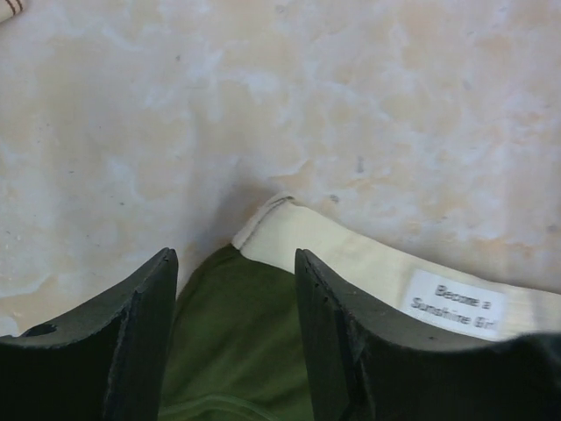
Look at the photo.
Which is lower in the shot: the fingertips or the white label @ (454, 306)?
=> The white label @ (454, 306)
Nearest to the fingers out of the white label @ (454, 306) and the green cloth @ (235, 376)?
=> The green cloth
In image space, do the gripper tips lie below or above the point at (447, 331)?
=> Above
